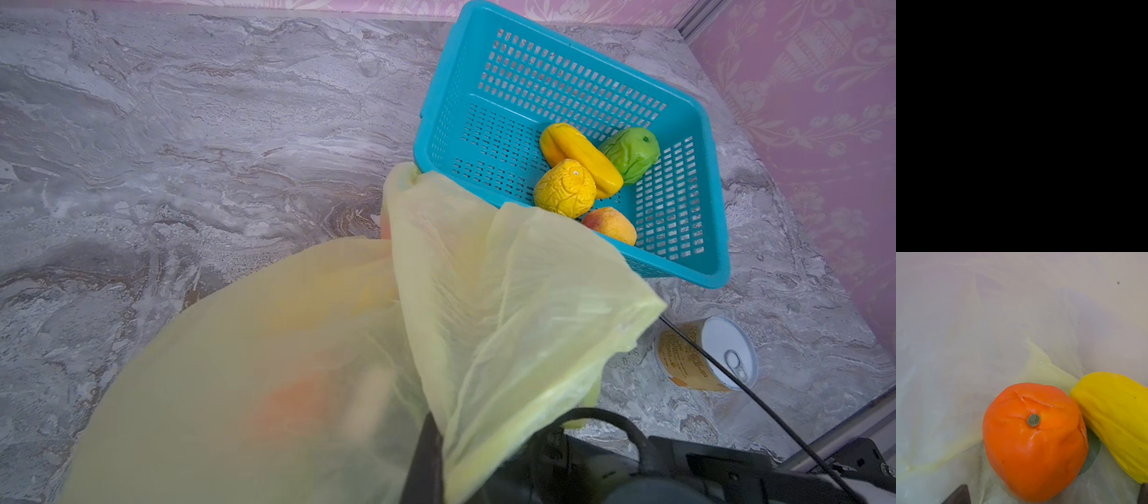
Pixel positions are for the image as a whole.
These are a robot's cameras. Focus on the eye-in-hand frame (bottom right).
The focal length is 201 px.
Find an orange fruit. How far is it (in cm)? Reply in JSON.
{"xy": [1033, 442], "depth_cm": 12.1}
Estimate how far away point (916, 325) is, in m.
0.297
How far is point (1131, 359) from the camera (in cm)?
22.7
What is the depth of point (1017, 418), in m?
0.131
